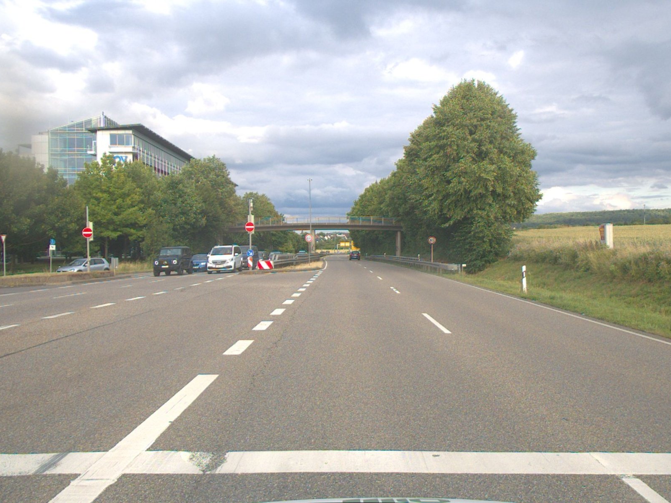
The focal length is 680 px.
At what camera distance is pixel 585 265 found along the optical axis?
29.5 meters

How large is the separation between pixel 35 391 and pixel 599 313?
12872 mm

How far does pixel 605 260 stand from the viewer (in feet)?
92.8

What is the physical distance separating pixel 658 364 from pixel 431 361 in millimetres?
3122

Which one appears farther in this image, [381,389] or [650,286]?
[650,286]

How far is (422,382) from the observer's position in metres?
7.84

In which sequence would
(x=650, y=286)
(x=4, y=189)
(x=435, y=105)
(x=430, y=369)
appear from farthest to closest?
(x=4, y=189) → (x=435, y=105) → (x=650, y=286) → (x=430, y=369)

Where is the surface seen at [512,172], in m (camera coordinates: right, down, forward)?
(12.04, -5.09, 45.66)

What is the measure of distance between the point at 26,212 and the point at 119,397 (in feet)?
184

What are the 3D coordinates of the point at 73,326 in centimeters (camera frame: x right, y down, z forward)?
(-531, 145, 1395)

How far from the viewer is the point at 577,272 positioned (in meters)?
30.0

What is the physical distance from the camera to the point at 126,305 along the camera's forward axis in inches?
774

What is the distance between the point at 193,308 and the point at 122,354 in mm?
8064

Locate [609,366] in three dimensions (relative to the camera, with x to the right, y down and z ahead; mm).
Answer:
(3691, 1482, 9008)

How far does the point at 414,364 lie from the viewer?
914 cm

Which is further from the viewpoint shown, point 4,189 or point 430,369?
point 4,189

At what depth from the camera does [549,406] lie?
6.64m

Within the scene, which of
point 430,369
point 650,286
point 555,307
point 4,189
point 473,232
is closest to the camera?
point 430,369

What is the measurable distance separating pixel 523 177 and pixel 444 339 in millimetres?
38036

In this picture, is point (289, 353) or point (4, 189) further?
point (4, 189)

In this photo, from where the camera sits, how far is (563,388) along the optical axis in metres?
7.59

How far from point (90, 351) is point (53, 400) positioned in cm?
348

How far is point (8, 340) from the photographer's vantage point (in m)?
11.9
